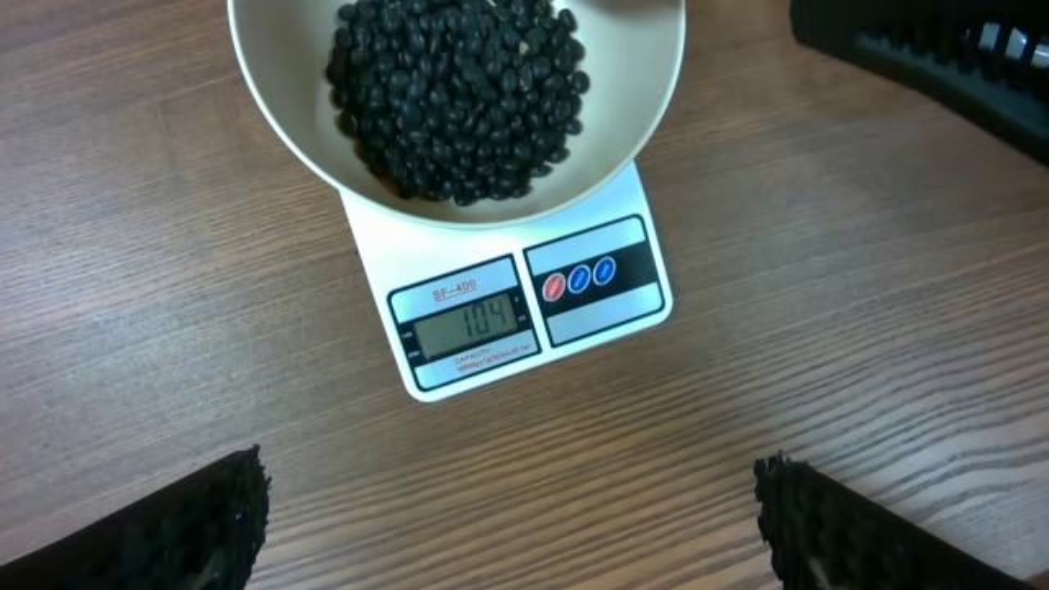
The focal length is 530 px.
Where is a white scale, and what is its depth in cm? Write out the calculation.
Location: (504, 297)
Edges: (375, 303), (650, 214)
Span in the image = √((650 − 375)² + (303 − 214)²) = 289 px
Physical span ≈ 15.2 cm
Depth = focal length × physical span ÷ span in the image = 530 × 15.2 ÷ 289 = 27.9 cm
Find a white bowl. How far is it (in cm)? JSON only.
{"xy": [631, 30], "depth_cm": 23.5}
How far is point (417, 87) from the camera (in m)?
0.235
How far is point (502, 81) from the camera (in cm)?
24.4
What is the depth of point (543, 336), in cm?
28.5
